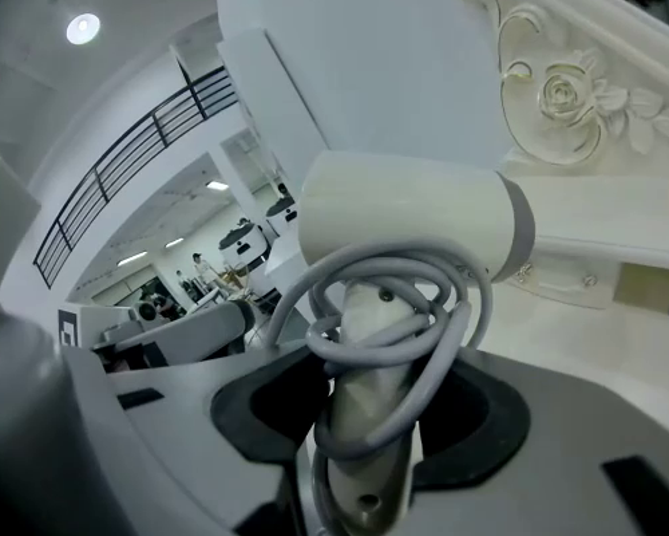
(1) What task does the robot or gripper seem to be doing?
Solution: Handling a hair dryer
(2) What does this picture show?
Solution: A wide-angle view shows a pale hair dryer with its grey cord wrapped around the handle, near ornate white furniture, with a bright room and a black-railed balcony in the background.
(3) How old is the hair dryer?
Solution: Can't tell from the photo
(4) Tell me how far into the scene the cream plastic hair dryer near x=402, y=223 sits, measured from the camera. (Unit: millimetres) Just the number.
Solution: 91
